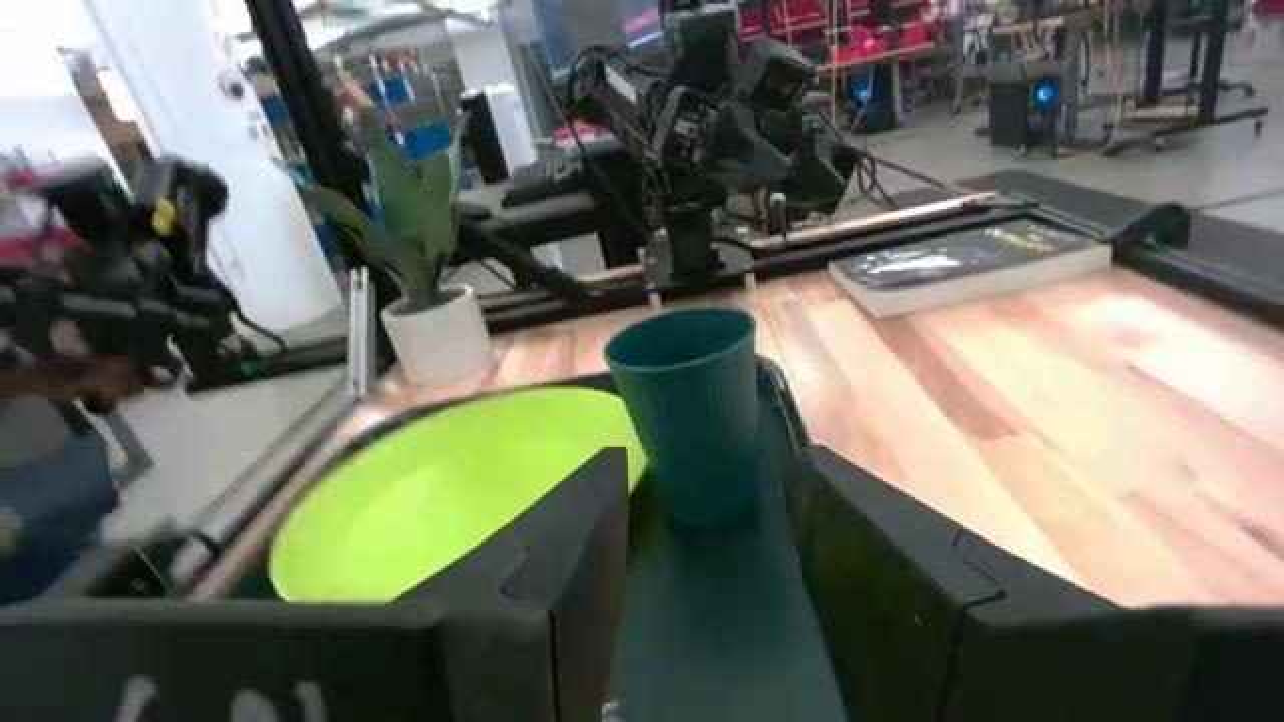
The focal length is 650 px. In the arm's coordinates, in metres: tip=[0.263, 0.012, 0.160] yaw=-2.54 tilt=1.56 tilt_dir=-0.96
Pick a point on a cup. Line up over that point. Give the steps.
Cup: pixel (685, 434)
Going straight down, the gripper lands: below the image
Gap right in the image ≈ -0.014 m
Gap up in the image ≈ 0.199 m
Image right, in the arm's axes = (cos(yaw), sin(yaw)) = (cos(-2.54), sin(-2.54)) = (-0.824, -0.566)
Image up, in the arm's axes = (-sin(yaw), cos(yaw)) = (0.566, -0.824)
Move = gap right × image right + gap up × image up = -0.014 × (-0.824, -0.566) + 0.199 × (0.566, -0.824) = (0.124, -0.156) m
Goal = tip + move = (0.263, 0.012) + (0.124, -0.156) = (0.387, -0.144) m
Distance to move = √(0.124² + (-0.156)²) = 0.199 m
Lined up before the move (within 0.02 m)? 0.199 ≥ 0.02, so no
